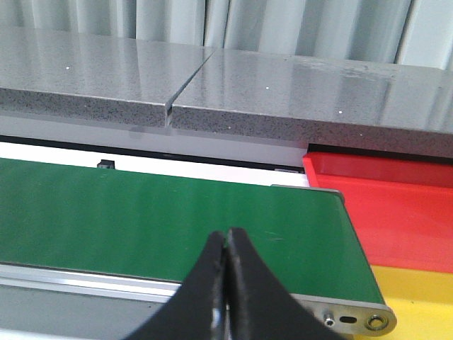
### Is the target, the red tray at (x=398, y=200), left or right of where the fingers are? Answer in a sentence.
In the photo, the red tray at (x=398, y=200) is found to the right of the gripper.

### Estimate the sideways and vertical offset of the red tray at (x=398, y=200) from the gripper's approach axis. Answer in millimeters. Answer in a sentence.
In the end effector's frame, pointing the fingers straight at the red tray at (x=398, y=200) calls for a shift of 245 mm to the right and 152 mm down.

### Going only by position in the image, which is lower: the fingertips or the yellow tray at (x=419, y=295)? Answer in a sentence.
In the image, the yellow tray at (x=419, y=295) appears lower than the fingertips.

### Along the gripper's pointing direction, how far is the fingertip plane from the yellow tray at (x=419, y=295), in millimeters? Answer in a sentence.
The forward offset of the yellow tray at (x=419, y=295) from the gripper's fingertips along the gripper's pointing direction is 159 mm.

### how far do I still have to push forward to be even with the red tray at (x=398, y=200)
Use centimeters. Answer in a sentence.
Along the gripper's pointing direction, the red tray at (x=398, y=200) lies ahead of the fingertips by 34.2 cm.

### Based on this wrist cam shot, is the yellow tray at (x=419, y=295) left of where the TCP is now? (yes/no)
No.

